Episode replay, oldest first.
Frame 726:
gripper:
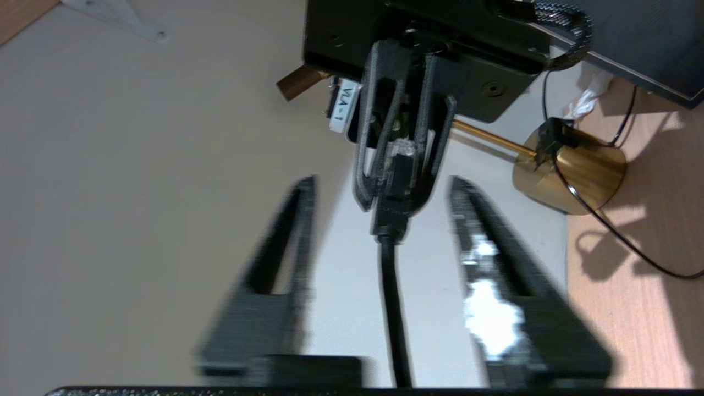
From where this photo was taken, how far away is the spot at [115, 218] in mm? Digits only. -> 433
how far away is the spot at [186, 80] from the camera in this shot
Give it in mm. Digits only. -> 544
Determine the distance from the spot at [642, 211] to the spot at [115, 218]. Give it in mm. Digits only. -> 672
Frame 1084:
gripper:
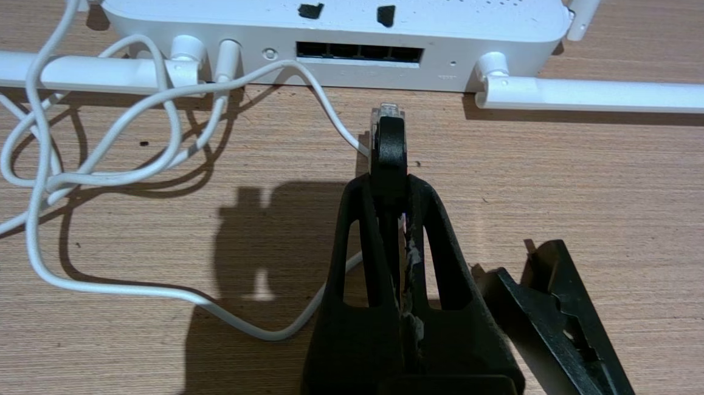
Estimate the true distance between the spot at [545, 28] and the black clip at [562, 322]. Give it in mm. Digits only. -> 119
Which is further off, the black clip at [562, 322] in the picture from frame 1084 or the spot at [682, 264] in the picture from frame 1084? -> spot at [682, 264] in the picture from frame 1084
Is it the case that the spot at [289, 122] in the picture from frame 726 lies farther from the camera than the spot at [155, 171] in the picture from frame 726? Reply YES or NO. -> YES
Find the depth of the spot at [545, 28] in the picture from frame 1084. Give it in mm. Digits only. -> 166
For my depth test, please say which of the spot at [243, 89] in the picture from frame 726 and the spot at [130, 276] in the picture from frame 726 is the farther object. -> spot at [243, 89] in the picture from frame 726
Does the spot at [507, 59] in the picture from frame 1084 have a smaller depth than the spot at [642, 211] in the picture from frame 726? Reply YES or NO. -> YES
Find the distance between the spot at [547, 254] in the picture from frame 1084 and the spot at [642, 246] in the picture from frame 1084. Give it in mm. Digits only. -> 57
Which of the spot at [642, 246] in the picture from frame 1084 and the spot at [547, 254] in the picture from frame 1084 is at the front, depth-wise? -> spot at [547, 254] in the picture from frame 1084
